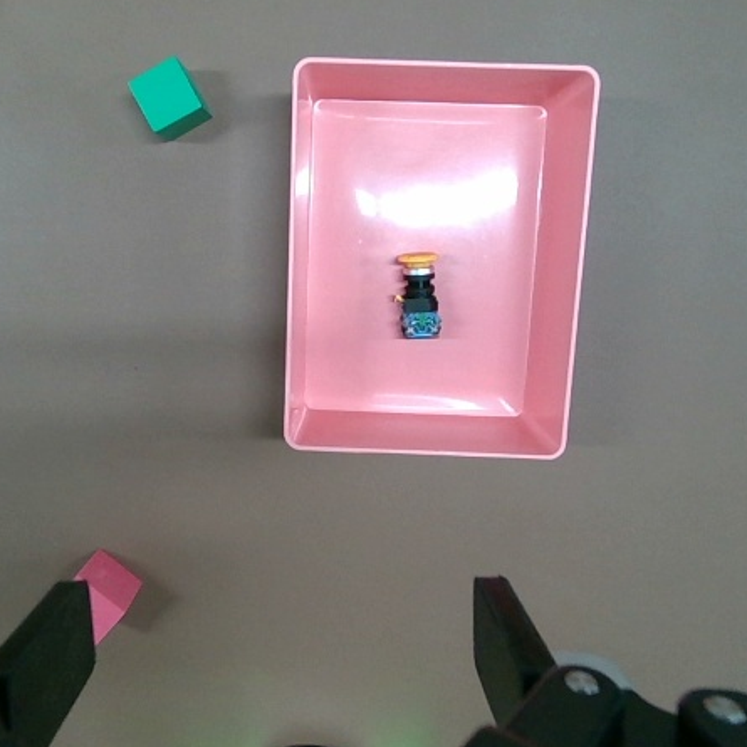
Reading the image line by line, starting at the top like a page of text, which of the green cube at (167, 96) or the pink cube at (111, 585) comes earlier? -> the green cube
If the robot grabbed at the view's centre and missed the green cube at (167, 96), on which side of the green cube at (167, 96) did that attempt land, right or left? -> right
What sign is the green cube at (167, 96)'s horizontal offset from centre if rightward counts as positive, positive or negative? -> negative
